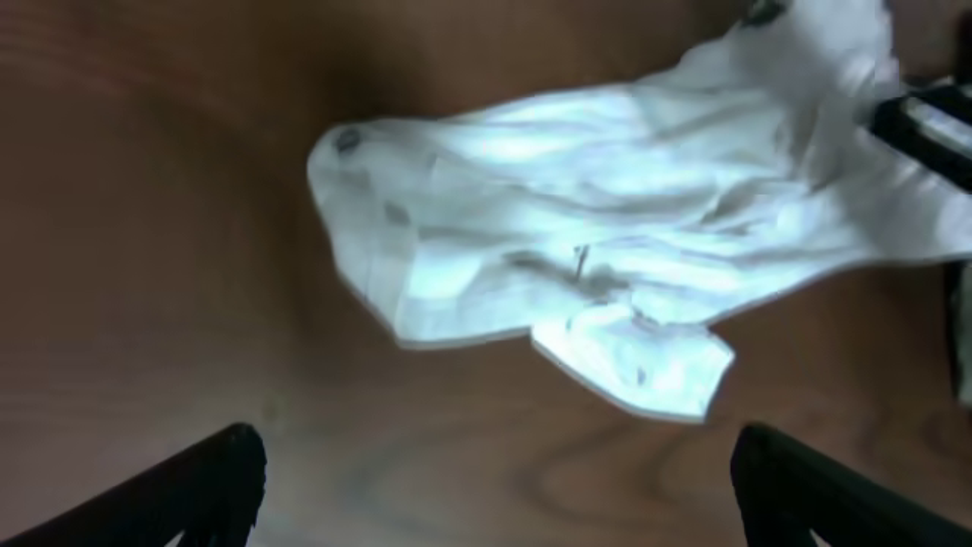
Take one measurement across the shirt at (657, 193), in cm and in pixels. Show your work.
True size ≈ 25.5 cm
Edge pixels: (625, 84), (716, 390)
Apparent size = √((716 − 625)² + (390 − 84)²) = 319 px
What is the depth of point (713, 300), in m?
0.393
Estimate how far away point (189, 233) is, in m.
0.279
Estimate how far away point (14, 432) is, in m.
0.241
